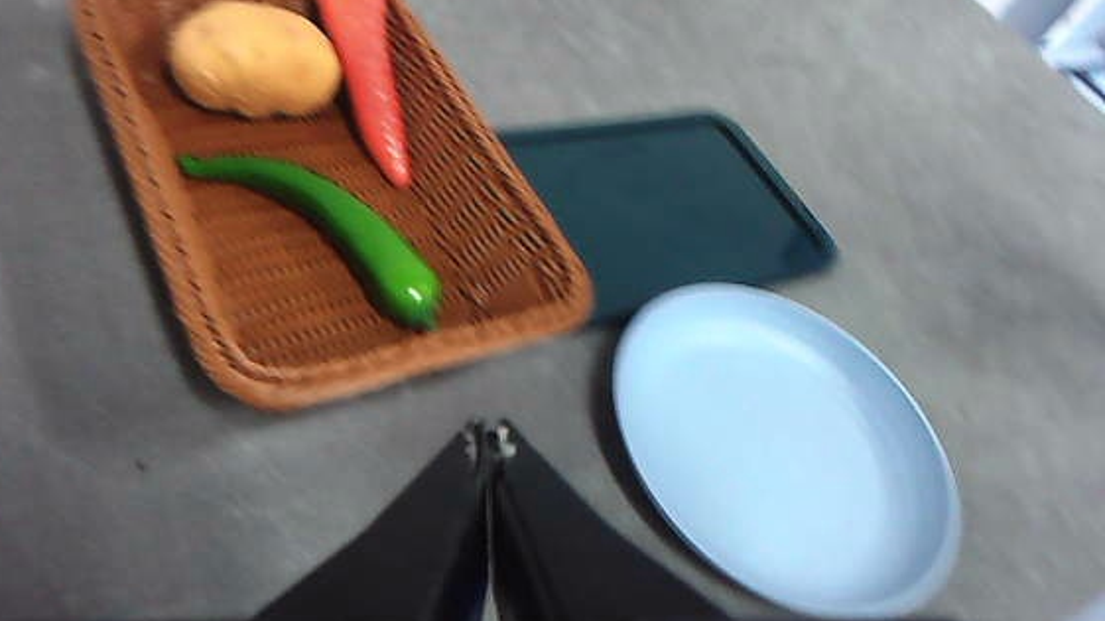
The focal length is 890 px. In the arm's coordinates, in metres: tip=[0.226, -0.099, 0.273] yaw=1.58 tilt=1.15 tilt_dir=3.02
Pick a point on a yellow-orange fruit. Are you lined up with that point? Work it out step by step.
Yellow-orange fruit: at (253, 62)
Spot straight below the gripper: below the picture
Gap right in the picture ≈ -0.080 m
Gap up in the picture ≈ 0.343 m
Picture right, in the arm's axes = (cos(yaw), sin(yaw)) = (cos(1.58), sin(1.58)) = (-0.009, 1.000)
Picture up, in the arm's axes = (-sin(yaw), cos(yaw)) = (-1.000, -0.009)
Move = gap right · picture right + gap up · picture up = -0.080 · (-0.009, 1.000) + 0.343 · (-1.000, -0.009) = (-0.342, -0.083) m
Target = tip + move = (0.226, -0.099) + (-0.342, -0.083) = (-0.116, -0.182) m
Length of the move = √((-0.342)² + (-0.083)²) = 0.352 m
Lined up (within 0.02 m)? 0.352 ≥ 0.02, so no
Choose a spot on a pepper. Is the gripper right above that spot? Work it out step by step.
Pepper: at (327, 213)
Spot straight below the gripper: below the picture
Gap right in the picture ≈ -0.028 m
Gap up in the picture ≈ 0.269 m
Picture right, in the arm's axes = (cos(yaw), sin(yaw)) = (cos(1.58), sin(1.58)) = (-0.009, 1.000)
Picture up, in the arm's axes = (-sin(yaw), cos(yaw)) = (-1.000, -0.009)
Move = gap right · picture right + gap up · picture up = -0.028 · (-0.009, 1.000) + 0.269 · (-1.000, -0.009) = (-0.269, -0.030) m
Target = tip + move = (0.226, -0.099) + (-0.269, -0.030) = (-0.043, -0.129) m
Length of the move = √((-0.269)² + (-0.030)²) = 0.271 m
Lined up (within 0.02 m)? 0.271 ≥ 0.02, so no
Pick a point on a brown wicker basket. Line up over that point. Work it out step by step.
Brown wicker basket: at (495, 200)
Spot straight below the gripper: below the picture
Gap right in the picture ≈ 0.059 m
Gap up in the picture ≈ 0.290 m
Picture right, in the arm's axes = (cos(yaw), sin(yaw)) = (cos(1.58), sin(1.58)) = (-0.009, 1.000)
Picture up, in the arm's axes = (-sin(yaw), cos(yaw)) = (-1.000, -0.009)
Move = gap right · picture right + gap up · picture up = 0.059 · (-0.009, 1.000) + 0.290 · (-1.000, -0.009) = (-0.291, 0.056) m
Target = tip + move = (0.226, -0.099) + (-0.291, 0.056) = (-0.065, -0.043) m
Length of the move = √((-0.291)² + 0.056²) = 0.296 m
Lined up to begin with (within 0.02 m)? 0.296 ≥ 0.02, so no
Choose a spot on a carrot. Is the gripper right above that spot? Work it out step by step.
Carrot: at (367, 40)
Spot straight below the gripper: below the picture
Gap right in the picture ≈ -0.022 m
Gap up in the picture ≈ 0.384 m
Picture right, in the arm's axes = (cos(yaw), sin(yaw)) = (cos(1.58), sin(1.58)) = (-0.009, 1.000)
Picture up, in the arm's axes = (-sin(yaw), cos(yaw)) = (-1.000, -0.009)
Move = gap right · picture right + gap up · picture up = -0.022 · (-0.009, 1.000) + 0.384 · (-1.000, -0.009) = (-0.384, -0.025) m
Target = tip + move = (0.226, -0.099) + (-0.384, -0.025) = (-0.158, -0.124) m
Length of the move = √((-0.384)² + (-0.025)²) = 0.385 m
Lined up (within 0.02 m)? 0.385 ≥ 0.02, so no
